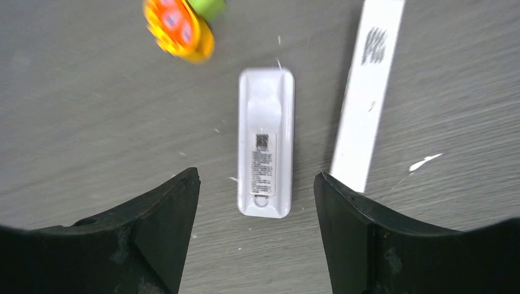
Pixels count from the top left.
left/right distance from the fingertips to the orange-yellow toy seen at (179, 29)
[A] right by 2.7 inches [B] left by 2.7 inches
B
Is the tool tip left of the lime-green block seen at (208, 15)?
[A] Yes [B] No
B
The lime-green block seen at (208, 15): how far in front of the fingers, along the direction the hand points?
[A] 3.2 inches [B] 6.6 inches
B
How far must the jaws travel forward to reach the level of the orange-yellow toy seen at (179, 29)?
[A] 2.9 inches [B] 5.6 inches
B
